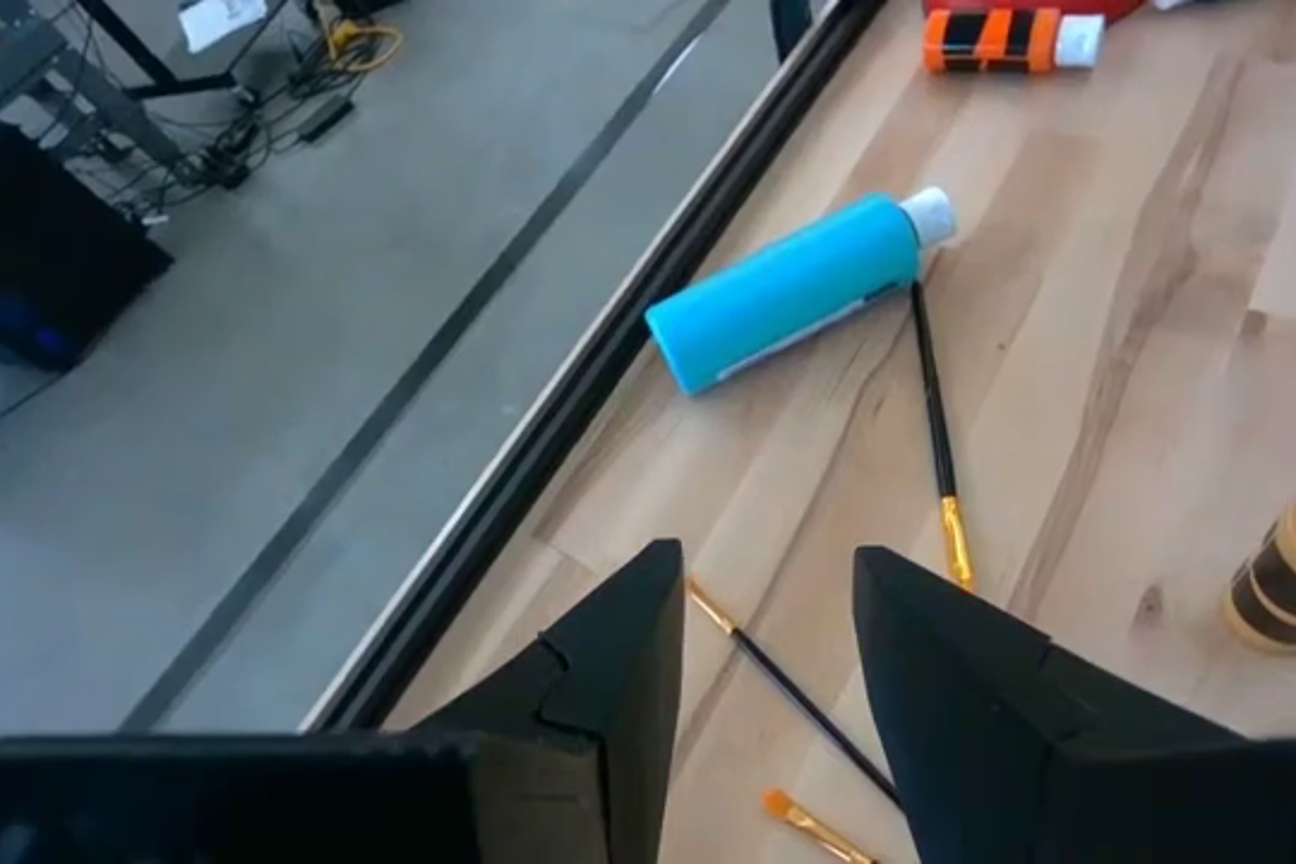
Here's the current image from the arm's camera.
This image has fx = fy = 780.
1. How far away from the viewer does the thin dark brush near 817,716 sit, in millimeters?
311 mm
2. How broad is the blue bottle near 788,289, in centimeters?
5.0 cm
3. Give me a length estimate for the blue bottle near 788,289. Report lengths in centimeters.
16.2 cm
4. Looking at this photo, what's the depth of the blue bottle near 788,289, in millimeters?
381 mm
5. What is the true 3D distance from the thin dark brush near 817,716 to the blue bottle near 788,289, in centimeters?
19.7 cm
